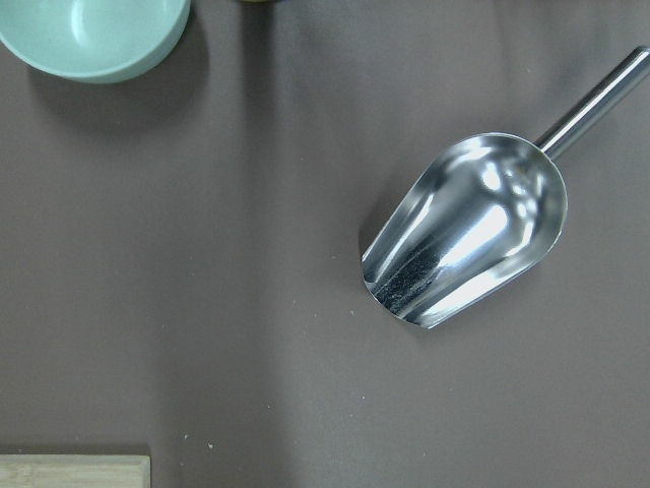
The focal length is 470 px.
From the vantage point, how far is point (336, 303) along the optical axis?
349mm

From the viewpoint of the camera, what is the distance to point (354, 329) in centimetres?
34.9

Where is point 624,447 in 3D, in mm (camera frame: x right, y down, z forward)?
(224, 154, 349)

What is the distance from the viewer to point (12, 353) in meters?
0.345

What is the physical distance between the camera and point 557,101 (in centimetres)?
35.3

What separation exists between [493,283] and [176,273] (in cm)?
23.0

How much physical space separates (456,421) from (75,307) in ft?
0.969

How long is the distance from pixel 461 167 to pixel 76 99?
0.942ft

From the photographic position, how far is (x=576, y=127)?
12.25 inches

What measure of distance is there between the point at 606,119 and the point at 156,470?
0.426 m

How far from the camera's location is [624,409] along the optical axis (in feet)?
1.147

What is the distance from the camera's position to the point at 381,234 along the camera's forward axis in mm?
333

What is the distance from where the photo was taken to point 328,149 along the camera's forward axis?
35.1 cm

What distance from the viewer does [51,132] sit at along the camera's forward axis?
34.9 centimetres

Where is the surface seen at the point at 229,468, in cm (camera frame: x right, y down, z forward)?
(-7.1, 16.7, 34.6)

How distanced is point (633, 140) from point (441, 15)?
173mm

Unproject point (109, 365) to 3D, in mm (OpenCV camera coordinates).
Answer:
(-160, 91, 346)

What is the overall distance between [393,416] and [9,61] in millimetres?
391
